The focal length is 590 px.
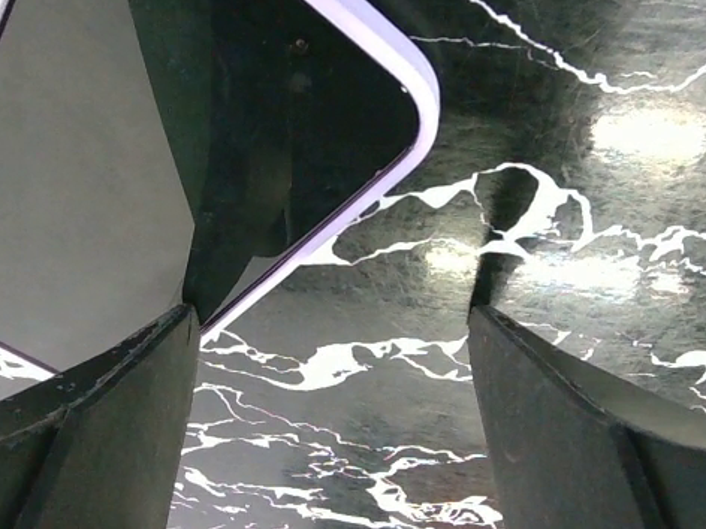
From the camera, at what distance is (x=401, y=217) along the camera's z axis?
0.435 feet

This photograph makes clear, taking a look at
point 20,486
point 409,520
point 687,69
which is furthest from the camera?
point 409,520

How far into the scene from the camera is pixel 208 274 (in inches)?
5.71

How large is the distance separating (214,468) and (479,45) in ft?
0.620

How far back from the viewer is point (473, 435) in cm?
18.8

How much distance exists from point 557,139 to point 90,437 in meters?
0.097

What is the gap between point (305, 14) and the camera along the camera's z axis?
0.097 m

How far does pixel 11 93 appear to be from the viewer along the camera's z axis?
119mm

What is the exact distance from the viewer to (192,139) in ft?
0.388

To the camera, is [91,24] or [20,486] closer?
[20,486]

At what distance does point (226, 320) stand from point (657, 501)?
11.5 cm

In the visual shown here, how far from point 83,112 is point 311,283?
0.218 feet

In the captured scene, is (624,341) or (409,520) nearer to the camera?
(624,341)

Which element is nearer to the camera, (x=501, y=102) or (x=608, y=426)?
(x=608, y=426)

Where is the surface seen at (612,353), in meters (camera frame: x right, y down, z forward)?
(0.067, 0.023, 0.153)

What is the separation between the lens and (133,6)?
0.101 metres

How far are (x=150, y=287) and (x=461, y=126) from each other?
0.295 ft

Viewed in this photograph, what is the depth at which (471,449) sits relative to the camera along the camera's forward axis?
193 mm

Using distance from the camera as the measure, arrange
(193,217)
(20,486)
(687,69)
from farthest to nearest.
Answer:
1. (193,217)
2. (687,69)
3. (20,486)

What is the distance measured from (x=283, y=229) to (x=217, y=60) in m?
0.040

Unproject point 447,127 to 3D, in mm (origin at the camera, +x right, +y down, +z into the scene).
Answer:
(19, -27, 116)

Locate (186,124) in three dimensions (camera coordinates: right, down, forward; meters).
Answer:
(-0.034, -0.028, 0.116)

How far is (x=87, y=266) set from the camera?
15.1 centimetres
